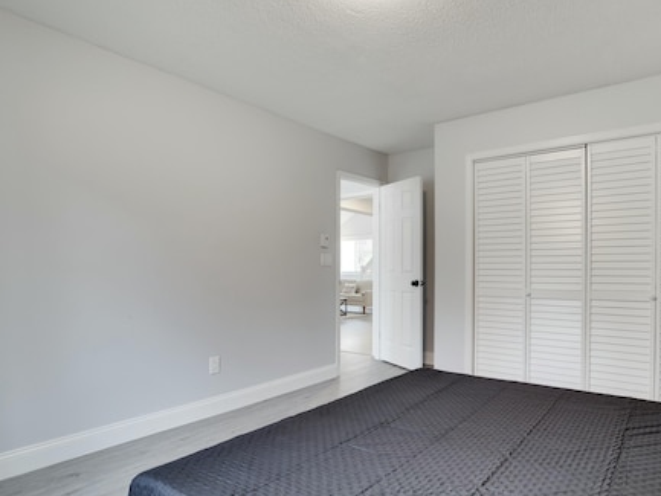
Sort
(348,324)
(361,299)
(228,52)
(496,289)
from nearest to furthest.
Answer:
1. (228,52)
2. (496,289)
3. (348,324)
4. (361,299)

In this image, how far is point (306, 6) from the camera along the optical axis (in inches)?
85.1

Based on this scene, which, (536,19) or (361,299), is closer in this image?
(536,19)

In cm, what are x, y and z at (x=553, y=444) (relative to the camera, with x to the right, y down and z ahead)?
(78, 69, 128)

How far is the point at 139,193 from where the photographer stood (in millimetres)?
2854

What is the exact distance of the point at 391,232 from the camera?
4.54m

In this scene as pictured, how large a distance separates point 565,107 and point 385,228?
221 cm

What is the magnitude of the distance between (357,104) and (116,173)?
1.84 meters

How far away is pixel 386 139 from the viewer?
14.2 feet

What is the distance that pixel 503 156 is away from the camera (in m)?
3.31

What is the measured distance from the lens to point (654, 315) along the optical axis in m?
2.53

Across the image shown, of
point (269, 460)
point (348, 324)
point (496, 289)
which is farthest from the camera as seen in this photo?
point (348, 324)

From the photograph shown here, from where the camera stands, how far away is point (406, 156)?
478cm

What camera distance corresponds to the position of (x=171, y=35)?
2.54 meters

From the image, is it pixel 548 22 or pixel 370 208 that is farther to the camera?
pixel 370 208

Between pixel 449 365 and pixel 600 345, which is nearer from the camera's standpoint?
pixel 600 345

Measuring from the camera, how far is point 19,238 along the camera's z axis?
2.40m

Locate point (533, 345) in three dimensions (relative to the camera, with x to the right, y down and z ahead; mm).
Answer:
(1666, 800, 3054)

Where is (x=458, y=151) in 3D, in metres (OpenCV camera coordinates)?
(1.17, -0.86, 3.56)

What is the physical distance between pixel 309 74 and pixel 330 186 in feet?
4.65

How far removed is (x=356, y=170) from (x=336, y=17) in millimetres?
2319

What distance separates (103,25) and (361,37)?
4.69 ft

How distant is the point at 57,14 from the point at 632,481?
3.30 meters
